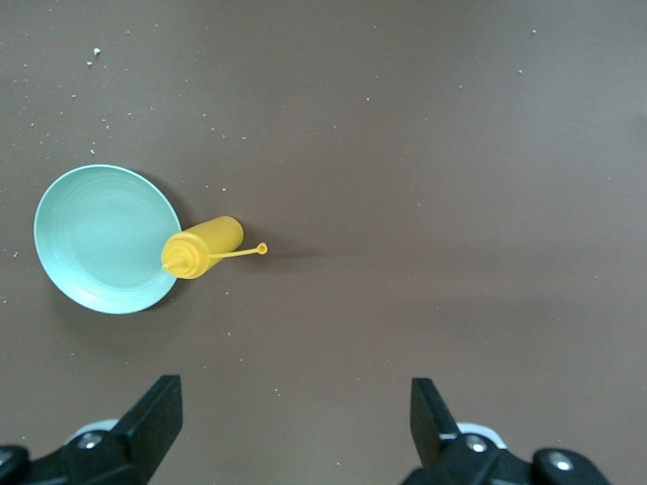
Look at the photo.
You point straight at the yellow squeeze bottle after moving 11.7 centimetres to the left and 2.7 centimetres up.
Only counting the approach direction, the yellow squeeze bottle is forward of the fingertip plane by 22.2 centimetres.
